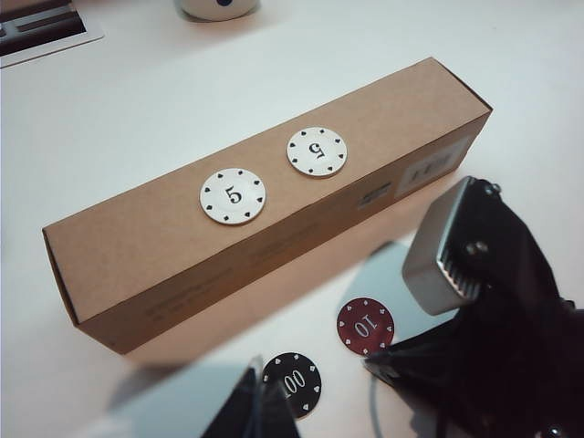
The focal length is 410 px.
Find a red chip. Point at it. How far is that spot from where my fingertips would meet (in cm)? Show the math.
Where the fingertips would meet: at (259, 386), depth: about 9.5 cm
Red chip: at (363, 319), depth: about 28.3 cm
Forward = object depth - fingertip depth = 28.3 - 9.5 = 18.8 cm
Right of the fingertips: about 5.3 cm
Down from the fingertips: about 3.0 cm
Distance = sqrt(forward^2 + right^2 + down^2) = sqrt(18.8^2 + 5.3^2 + 3.0^2) = 19.8 cm
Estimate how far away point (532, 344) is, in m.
0.186
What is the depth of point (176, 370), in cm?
26.3
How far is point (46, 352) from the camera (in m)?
0.264
